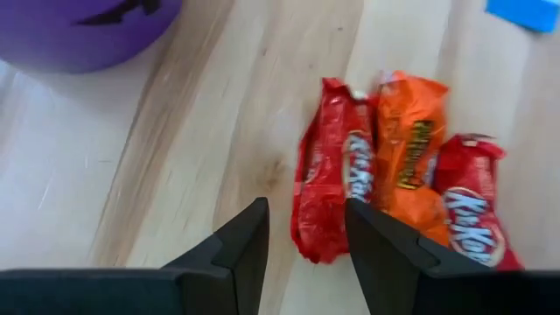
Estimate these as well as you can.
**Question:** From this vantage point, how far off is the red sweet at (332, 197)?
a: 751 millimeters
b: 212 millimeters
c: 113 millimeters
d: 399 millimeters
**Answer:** c

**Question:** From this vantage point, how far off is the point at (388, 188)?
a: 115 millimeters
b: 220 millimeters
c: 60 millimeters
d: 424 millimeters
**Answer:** a

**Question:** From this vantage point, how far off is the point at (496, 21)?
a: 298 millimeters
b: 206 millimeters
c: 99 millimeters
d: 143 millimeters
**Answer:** d

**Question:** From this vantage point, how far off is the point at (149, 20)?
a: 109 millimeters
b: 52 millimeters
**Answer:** a

